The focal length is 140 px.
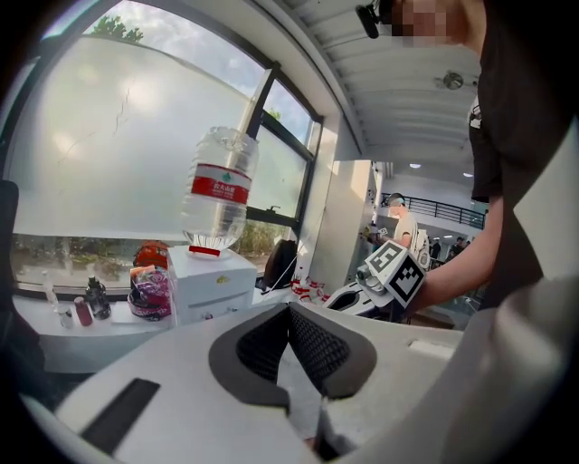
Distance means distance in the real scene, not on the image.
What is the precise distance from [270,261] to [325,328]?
128.3 cm

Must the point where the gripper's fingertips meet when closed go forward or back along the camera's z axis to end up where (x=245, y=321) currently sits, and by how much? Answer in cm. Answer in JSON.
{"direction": "back", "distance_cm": 3.8}

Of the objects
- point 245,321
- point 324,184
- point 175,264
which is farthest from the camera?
point 324,184

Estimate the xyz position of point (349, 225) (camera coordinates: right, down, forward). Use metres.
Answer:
(0.628, -0.063, 1.319)

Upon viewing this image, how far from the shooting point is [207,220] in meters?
0.406

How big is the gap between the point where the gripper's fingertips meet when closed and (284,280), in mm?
1240

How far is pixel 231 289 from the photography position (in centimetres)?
45.5

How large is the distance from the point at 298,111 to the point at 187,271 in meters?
2.014

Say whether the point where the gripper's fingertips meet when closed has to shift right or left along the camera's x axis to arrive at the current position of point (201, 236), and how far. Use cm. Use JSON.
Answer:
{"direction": "left", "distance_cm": 29.9}

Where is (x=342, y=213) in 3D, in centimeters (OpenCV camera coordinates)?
(57.4, -19.0, 137.5)

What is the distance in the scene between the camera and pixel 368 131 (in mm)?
1970

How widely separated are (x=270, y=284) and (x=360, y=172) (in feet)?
4.829

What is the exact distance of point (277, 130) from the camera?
112.4 cm

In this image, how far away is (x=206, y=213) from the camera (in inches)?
15.72

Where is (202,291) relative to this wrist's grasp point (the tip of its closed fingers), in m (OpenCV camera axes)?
(-0.278, 0.135, 0.256)

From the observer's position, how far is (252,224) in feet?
4.334

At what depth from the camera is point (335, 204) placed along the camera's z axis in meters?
1.436

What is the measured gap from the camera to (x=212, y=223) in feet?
1.359

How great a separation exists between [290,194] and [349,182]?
66.6 cm

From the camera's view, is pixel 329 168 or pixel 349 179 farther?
pixel 329 168

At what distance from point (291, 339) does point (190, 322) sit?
479mm

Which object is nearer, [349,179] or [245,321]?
[245,321]

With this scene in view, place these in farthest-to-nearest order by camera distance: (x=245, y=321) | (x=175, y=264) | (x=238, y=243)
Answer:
(x=238, y=243) → (x=175, y=264) → (x=245, y=321)

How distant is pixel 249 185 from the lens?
489 millimetres

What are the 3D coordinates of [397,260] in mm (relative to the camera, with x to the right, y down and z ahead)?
(155, 42, 161)

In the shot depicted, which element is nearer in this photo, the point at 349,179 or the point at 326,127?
the point at 349,179

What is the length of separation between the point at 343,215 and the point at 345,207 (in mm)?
90
